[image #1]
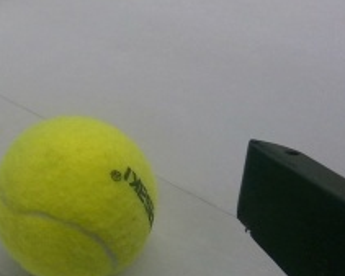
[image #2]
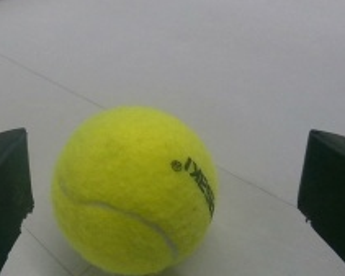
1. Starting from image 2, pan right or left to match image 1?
Right
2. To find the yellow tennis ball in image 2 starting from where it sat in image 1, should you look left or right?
Right
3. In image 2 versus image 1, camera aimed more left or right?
Left
